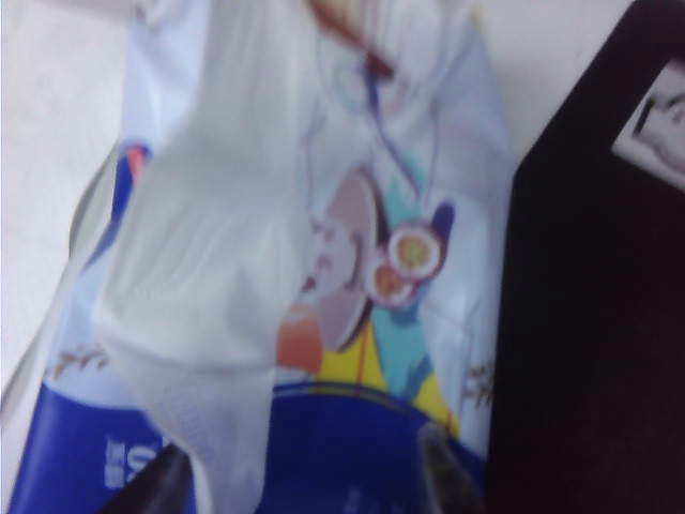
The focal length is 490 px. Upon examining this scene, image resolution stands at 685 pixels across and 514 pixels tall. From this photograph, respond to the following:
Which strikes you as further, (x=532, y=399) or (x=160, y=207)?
(x=532, y=399)

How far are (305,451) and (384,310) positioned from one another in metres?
0.033

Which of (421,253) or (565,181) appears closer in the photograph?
(421,253)

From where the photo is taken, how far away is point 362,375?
10.0cm

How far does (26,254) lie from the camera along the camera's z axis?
182 millimetres

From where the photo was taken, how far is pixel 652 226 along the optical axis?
15.0 cm

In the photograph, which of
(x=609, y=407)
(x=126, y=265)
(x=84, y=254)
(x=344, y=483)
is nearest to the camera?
(x=344, y=483)

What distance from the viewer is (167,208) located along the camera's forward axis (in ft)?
0.395

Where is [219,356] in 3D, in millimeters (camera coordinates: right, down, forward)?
(-28, 22, 105)

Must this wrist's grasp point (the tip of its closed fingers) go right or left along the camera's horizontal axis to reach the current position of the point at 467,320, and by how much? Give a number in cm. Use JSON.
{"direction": "right", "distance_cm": 3.4}

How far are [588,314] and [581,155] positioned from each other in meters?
0.050

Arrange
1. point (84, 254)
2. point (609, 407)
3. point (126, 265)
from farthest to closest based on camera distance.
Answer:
point (84, 254) → point (609, 407) → point (126, 265)

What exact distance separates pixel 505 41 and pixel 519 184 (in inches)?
2.01

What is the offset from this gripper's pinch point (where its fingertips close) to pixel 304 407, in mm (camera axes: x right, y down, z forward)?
(0, -6, 5)

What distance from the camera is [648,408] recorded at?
0.463 feet

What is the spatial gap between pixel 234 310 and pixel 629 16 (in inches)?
6.25

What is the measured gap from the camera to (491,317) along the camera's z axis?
10.5cm

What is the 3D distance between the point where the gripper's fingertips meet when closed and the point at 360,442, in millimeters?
11

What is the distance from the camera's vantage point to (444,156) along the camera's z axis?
10.5 cm

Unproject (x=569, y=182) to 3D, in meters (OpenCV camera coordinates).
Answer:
(0.070, -0.023, 0.156)

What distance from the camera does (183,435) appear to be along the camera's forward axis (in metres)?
0.101

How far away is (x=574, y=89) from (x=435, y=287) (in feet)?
0.334

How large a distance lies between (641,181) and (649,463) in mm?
83

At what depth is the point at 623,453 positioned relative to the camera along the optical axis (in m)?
0.140

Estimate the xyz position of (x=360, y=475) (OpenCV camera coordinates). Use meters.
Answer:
(0.002, 0.044, 0.097)

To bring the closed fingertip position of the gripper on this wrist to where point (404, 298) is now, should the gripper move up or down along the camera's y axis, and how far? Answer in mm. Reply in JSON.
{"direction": "up", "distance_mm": 28}

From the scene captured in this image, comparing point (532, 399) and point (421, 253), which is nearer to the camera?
point (421, 253)
